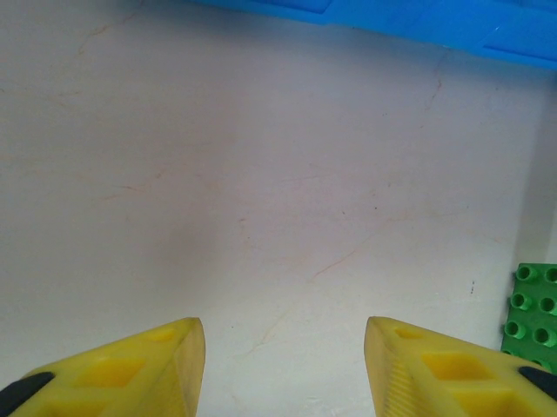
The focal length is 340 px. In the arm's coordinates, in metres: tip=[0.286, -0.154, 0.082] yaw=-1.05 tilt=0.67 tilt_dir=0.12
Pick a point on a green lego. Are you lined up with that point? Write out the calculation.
Green lego: pixel (531, 326)
Where the gripper would land if lowered straight down: (242, 307)
Error right in the picture ~ 0.152 m
Error up in the picture ~ -0.015 m
Picture right, in the arm's axes = (cos(yaw), sin(yaw)) = (cos(-1.05), sin(-1.05)) = (0.498, -0.867)
Picture up, in the arm's axes = (-sin(yaw), cos(yaw)) = (0.867, 0.498)
Move = error right * picture right + error up * picture up = 0.152 * (0.498, -0.867) + (-0.015) * (0.867, 0.498) = (0.063, -0.139) m
Goal = tip + move = (0.286, -0.154) + (0.063, -0.139) = (0.349, -0.293) m
Length of the move = sqrt(0.063**2 + (-0.139)**2) = 0.153 m
Lined up (within 0.02 m)? 0.153 >= 0.02, so no
